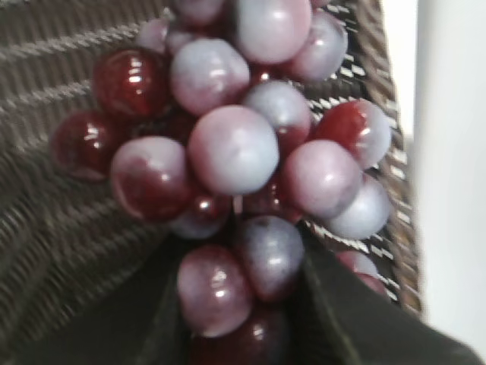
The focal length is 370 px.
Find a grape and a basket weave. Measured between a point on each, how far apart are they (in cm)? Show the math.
Grape: pixel (236, 152), depth: about 7.4 cm
Basket weave: pixel (53, 229), depth: about 19.6 cm
Difference across the image: about 10.4 cm
Depth difference = 19.6 - 7.4 = 12.2 cm
Total distance = sqrt(difference across the image^2 + depth difference^2) = sqrt(10.4^2 + 12.2^2) = 16.0 cm
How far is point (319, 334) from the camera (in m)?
0.07
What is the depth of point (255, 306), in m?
0.09
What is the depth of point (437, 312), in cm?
29.8
